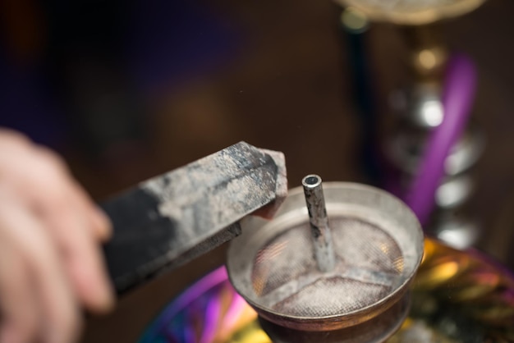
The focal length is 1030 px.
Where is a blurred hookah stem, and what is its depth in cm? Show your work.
Location: (439, 130)
Edges: (433, 23), (449, 243)
Span in pixels = √((449 - 433)² + (243 - 23)²) = 221 px
Physical span ≈ 13.7 cm
Depth = focal length · physical span / span in pixels = 1030 · 13.7 / 221 = 63.9 cm
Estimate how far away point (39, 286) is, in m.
0.333
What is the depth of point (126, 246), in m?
0.350
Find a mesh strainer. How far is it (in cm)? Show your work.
Location: (352, 269)
Edges: (231, 281), (421, 236)
Span in pixels = √((421 - 231)² + (281 - 236)²) = 195 px
Physical span ≈ 7.6 cm
Depth = focal length · physical span / span in pixels = 1030 · 7.6 / 195 = 40.1 cm
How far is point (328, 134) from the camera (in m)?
0.866
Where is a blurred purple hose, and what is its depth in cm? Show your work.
Location: (444, 135)
Edges: (421, 224), (469, 60)
Span in pixels = √((469 - 421)² + (224 - 60)²) = 171 px
Physical span ≈ 10.0 cm
Depth = focal length · physical span / span in pixels = 1030 · 10.0 / 171 = 60.2 cm
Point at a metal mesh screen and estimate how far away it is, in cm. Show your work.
Location: (335, 287)
Edges: (253, 282), (402, 258)
Span in pixels = √((402 - 253)² + (282 - 258)²) = 151 px
Physical span ≈ 5.9 cm
Depth = focal length · physical span / span in pixels = 1030 · 5.9 / 151 = 40.2 cm
